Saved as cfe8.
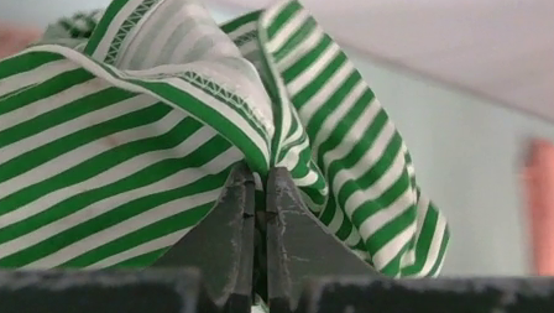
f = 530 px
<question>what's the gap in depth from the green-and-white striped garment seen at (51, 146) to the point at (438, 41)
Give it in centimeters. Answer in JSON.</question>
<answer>{"estimate_cm": 45.9}</answer>
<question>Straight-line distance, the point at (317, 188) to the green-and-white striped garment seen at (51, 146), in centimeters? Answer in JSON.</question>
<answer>{"estimate_cm": 7.8}</answer>
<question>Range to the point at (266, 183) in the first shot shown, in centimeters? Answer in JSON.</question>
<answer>{"estimate_cm": 12.7}</answer>
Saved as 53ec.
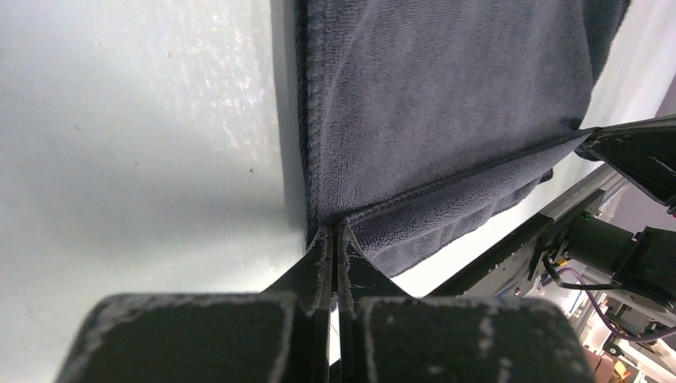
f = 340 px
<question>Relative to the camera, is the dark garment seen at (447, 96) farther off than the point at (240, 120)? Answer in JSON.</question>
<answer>{"estimate": true}</answer>
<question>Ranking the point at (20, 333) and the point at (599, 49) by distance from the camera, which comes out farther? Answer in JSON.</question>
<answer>{"estimate": "point at (599, 49)"}</answer>
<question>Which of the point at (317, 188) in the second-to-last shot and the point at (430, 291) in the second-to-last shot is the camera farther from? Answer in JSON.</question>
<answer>{"estimate": "point at (317, 188) in the second-to-last shot"}</answer>
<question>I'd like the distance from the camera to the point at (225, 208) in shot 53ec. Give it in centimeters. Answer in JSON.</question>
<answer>{"estimate_cm": 12.3}</answer>
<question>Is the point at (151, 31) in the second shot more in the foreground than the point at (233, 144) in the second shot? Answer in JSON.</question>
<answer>{"estimate": true}</answer>
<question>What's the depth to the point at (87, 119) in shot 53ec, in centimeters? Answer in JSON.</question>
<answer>{"estimate_cm": 8.7}</answer>
